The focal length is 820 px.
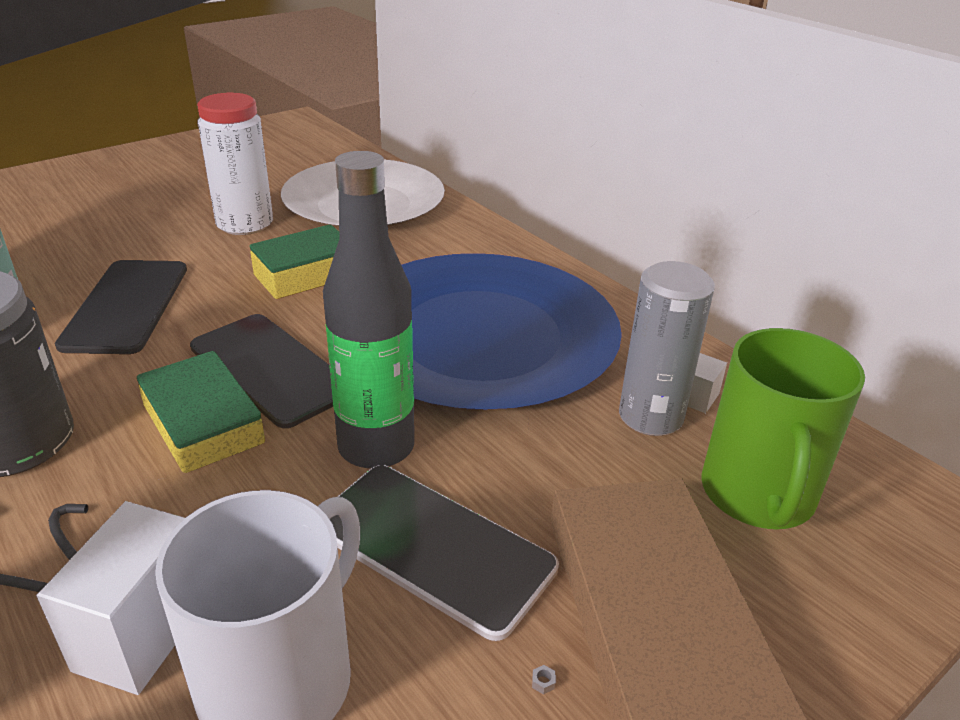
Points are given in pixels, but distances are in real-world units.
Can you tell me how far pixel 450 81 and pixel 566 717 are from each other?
950 mm

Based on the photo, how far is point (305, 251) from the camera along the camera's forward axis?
0.812 m

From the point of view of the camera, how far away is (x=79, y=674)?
0.467 meters

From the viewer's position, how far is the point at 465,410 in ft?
2.210

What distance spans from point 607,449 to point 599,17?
1.776 ft

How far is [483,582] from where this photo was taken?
52.1cm

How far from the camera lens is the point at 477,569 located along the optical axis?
0.529m

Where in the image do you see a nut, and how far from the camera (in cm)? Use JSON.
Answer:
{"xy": [543, 673], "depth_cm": 47.5}

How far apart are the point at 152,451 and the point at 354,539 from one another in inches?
8.81

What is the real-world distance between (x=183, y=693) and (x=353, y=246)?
0.923 ft

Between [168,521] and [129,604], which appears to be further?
[168,521]

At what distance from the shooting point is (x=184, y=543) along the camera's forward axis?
16.71 inches

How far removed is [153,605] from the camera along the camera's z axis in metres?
0.455

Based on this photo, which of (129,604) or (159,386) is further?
(159,386)

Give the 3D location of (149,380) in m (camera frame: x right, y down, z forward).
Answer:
(-0.260, 0.016, 0.644)

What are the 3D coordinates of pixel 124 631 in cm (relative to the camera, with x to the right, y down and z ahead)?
(-18.8, 14.4, 43.3)

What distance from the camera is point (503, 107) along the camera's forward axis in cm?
111.2

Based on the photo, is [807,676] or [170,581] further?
[807,676]
